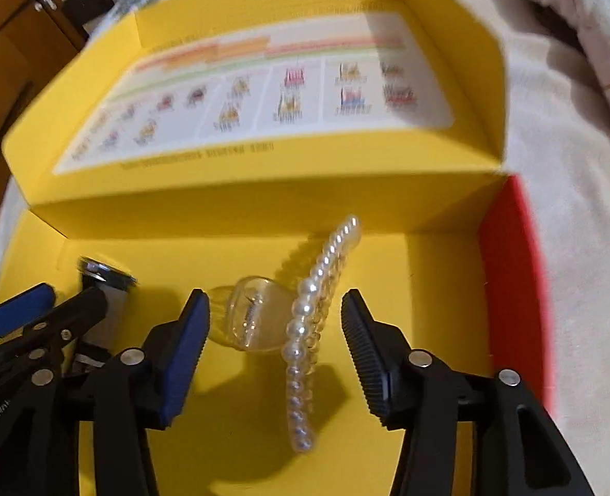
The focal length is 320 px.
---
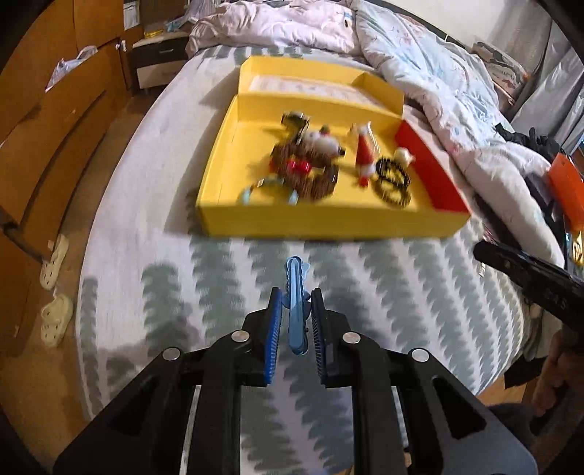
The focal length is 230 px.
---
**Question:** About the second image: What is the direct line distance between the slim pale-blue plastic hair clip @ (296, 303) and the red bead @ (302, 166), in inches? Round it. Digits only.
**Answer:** 8

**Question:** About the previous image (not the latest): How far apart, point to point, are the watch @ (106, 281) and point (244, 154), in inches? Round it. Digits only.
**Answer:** 4

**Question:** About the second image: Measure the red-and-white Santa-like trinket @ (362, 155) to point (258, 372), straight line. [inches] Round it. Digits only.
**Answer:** 11

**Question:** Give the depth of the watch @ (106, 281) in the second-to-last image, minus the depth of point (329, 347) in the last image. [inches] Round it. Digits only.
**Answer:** 3

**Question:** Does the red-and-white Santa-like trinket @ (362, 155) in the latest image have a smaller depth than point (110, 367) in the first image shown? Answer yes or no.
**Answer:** no

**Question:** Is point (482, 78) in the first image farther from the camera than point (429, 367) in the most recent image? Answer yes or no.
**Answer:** yes

